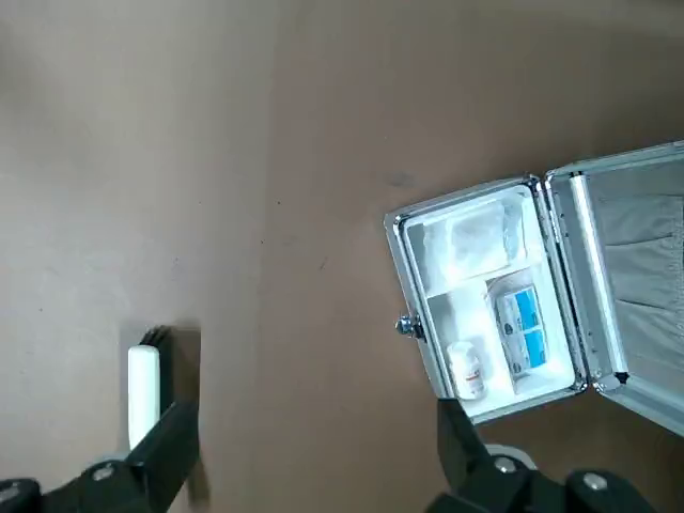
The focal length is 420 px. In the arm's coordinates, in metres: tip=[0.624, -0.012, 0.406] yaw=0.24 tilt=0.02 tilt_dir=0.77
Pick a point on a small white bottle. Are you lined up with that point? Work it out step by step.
Small white bottle: at (464, 362)
Spot straight below the gripper: (332, 267)
Offset right in the picture: about 0.148 m
Offset up in the picture: about -0.096 m
Picture right, in the arm's axes = (cos(yaw), sin(yaw)) = (cos(0.24), sin(0.24)) = (0.971, 0.238)
Picture up, in the arm's axes = (-sin(yaw), cos(yaw)) = (-0.238, 0.971)
Move = offset right * picture right + offset up * picture up = 0.148 * (0.971, 0.238) + (-0.096) * (-0.238, 0.971) = (0.167, -0.058) m
Goal = tip + move = (0.624, -0.012) + (0.167, -0.058) = (0.791, -0.070) m
Length of the move = sqrt(0.167^2 + (-0.058)^2) = 0.177 m
Lined up (within 0.02 m)? 0.177 >= 0.02, so no
